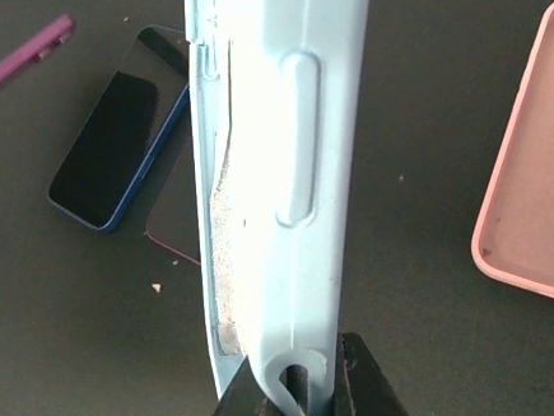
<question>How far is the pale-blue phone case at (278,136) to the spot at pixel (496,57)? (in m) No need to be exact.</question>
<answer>Around 0.25 m.</answer>
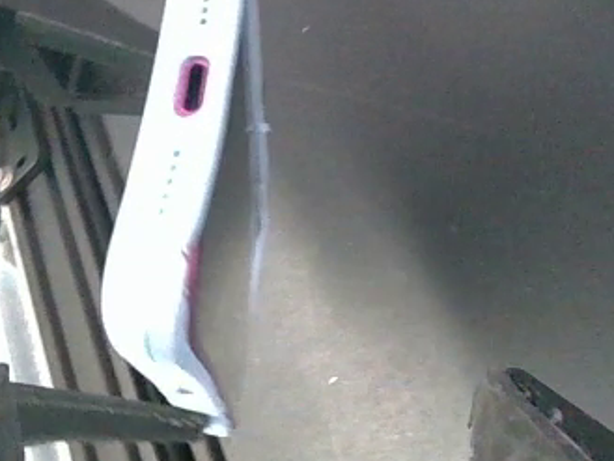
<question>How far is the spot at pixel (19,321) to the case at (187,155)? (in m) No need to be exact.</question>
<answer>Around 0.39 m.</answer>
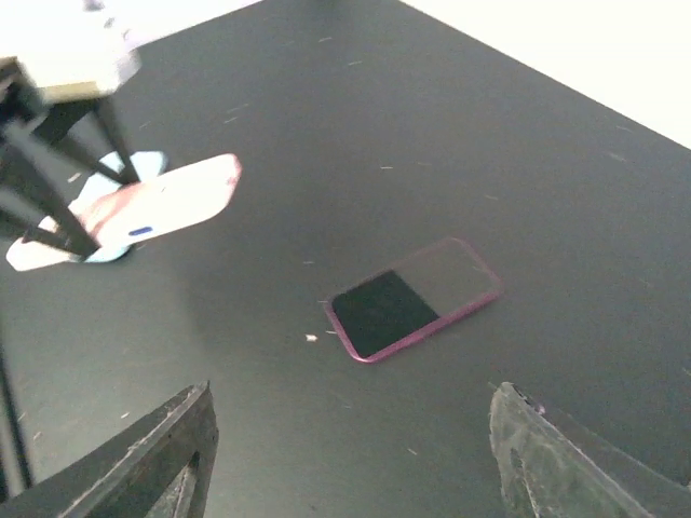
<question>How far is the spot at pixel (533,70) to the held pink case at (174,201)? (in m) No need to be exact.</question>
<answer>Around 0.54 m.</answer>
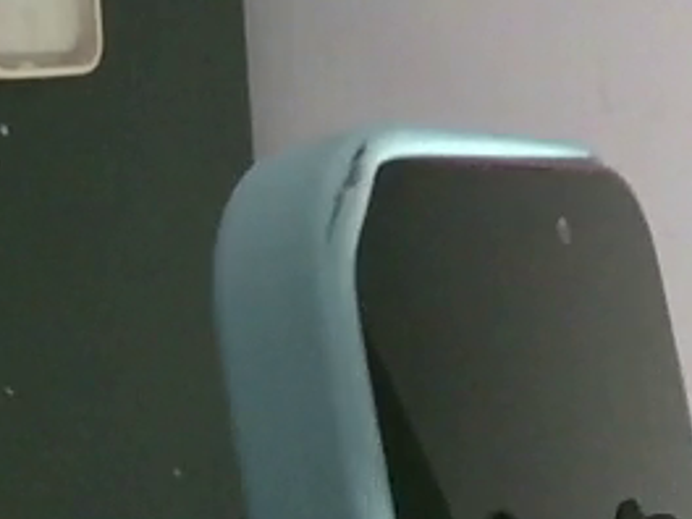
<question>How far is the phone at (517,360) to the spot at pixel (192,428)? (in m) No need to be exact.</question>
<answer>Around 0.45 m.</answer>
